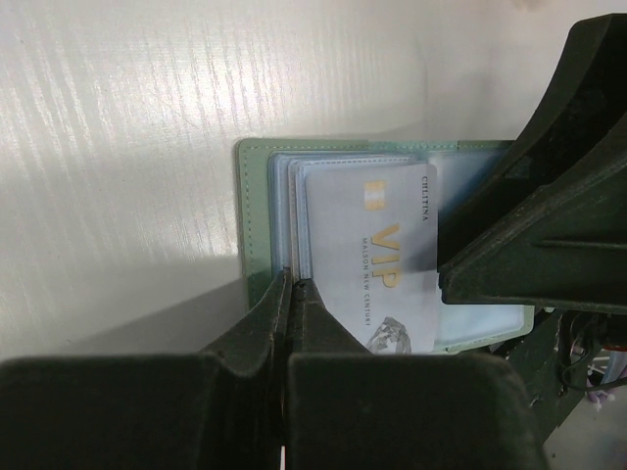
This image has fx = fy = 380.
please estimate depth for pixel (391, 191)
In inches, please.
5.9 in, roughly.

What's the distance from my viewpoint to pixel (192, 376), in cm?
It's roughly 3.6 cm from the lens.

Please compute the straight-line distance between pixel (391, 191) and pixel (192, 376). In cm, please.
It's about 12.5 cm.

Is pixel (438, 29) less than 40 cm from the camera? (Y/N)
Y

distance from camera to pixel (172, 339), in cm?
The depth is 13.4 cm.

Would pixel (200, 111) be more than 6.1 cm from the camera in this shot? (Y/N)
Y

